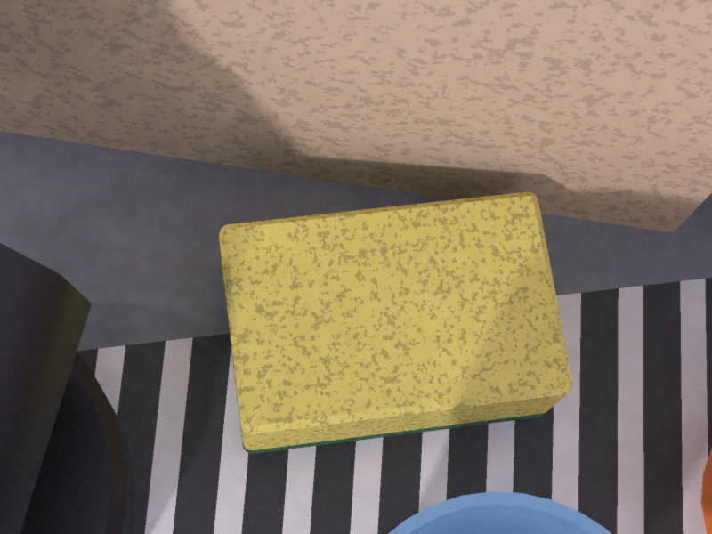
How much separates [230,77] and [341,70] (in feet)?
0.11

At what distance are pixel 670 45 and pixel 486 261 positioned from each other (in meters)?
0.10

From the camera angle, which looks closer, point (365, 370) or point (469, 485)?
point (365, 370)

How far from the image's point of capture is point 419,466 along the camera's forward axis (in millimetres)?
408

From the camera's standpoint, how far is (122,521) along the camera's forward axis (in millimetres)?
366

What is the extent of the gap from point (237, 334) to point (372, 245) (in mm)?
48

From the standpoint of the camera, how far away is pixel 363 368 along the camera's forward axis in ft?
1.23

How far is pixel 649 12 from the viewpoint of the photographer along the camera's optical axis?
30.1 cm

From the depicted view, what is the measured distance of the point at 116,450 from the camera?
1.213 feet

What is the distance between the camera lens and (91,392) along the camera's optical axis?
373 mm

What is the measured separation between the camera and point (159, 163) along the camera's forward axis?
0.43m

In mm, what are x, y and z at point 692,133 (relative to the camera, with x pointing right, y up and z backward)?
(93, 37, -360)

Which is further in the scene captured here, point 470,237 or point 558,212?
point 558,212

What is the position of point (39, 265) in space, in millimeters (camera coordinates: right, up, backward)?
(-71, 0, -291)

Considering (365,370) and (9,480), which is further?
(365,370)

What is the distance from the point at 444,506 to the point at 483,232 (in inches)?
4.25

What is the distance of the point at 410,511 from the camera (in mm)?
403
